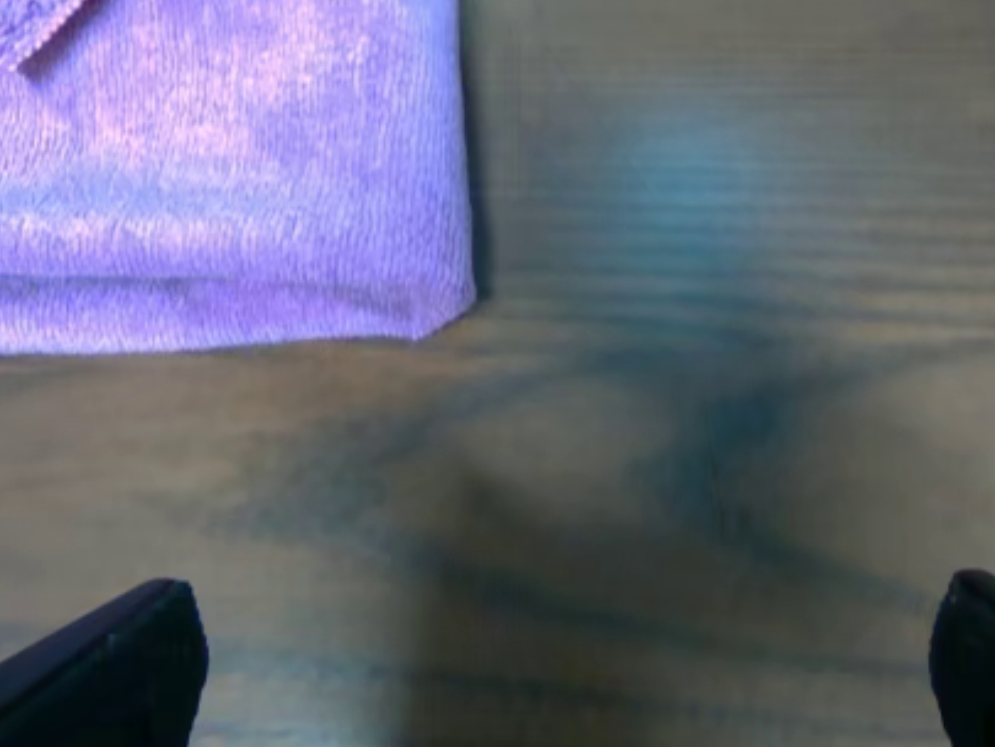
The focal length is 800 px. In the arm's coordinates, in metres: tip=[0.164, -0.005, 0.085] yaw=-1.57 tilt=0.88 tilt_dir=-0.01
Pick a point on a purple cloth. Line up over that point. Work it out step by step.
Purple cloth: pixel (168, 183)
Going straight down, the gripper lands at: (548, 653)
Offset right in the picture: about -0.095 m
Offset up in the picture: about 0.106 m
Picture right, in the arm's axes = (cos(yaw), sin(yaw)) = (cos(-1.57), sin(-1.57)) = (0.001, -1.000)
Picture up, in the arm's axes = (-sin(yaw), cos(yaw)) = (1.000, 0.001)
Move = offset right * picture right + offset up * picture up = -0.095 * (0.001, -1.000) + 0.106 * (1.000, 0.001) = (0.106, 0.095) m
Target = tip + move = (0.164, -0.005) + (0.106, 0.095) = (0.270, 0.090) m
Length of the move = sqrt(0.106^2 + 0.095^2) = 0.142 m
Already lined up (within 0.02 m)? 0.142 >= 0.02, so no
